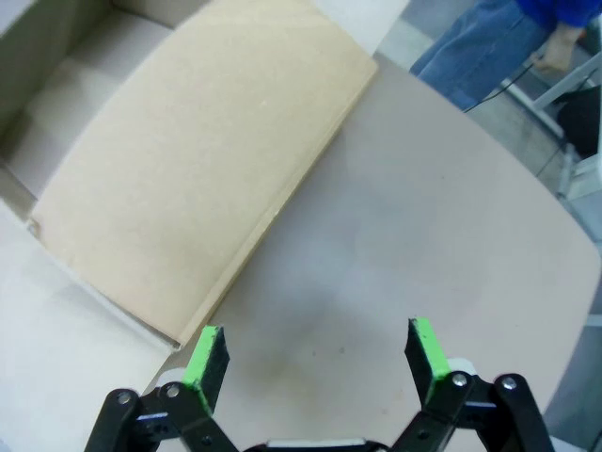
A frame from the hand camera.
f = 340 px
Q1. Let me know the depth of the point at [277, 381]. Measure in inches. A rough figure will do.
A1. 12 inches.

Q2. What's the distance between the point at [386, 194] and the point at [521, 235]? Measure in inches. A rough figure will do.
A2. 7 inches.

Q3. Estimate the camera's range to the point at [281, 56]. Measure in inches. A rough figure will do.
A3. 8 inches.

Q4. I need to know if the point at [243, 430] is closer than 8 inches to the camera. (yes/no)
A4. No.

Q5. Compute the depth of the point at [386, 194] in camera coordinates. Measure in inches. A rough figure will do.
A5. 13 inches.

